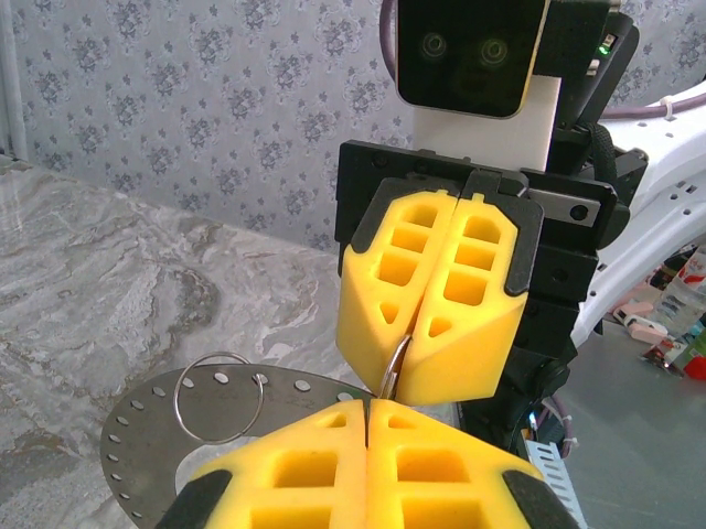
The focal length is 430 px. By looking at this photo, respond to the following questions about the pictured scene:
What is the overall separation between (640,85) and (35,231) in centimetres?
82.4

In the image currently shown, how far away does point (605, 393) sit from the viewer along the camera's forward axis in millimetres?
590

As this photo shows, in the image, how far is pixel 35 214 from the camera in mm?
547

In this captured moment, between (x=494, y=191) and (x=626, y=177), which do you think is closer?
(x=494, y=191)

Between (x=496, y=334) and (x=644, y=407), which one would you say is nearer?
(x=496, y=334)

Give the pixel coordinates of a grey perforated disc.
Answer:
(143, 424)

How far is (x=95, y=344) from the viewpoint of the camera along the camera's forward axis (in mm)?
416

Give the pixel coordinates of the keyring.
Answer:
[394, 369]

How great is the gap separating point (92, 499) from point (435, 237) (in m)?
0.332

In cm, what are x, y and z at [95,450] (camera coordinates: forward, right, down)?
(33.5, -20.6, 14.5)

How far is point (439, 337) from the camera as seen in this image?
0.103 metres

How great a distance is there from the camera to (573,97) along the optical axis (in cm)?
20.0

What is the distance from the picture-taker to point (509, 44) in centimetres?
12.5

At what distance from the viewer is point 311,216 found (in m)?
0.737

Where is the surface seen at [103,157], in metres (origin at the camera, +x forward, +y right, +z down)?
(0.709, -0.422, -0.179)

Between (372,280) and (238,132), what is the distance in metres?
0.627

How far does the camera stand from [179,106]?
2.166 ft

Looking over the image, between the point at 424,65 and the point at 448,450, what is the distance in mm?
114

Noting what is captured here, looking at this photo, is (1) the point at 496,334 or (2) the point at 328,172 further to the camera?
(2) the point at 328,172
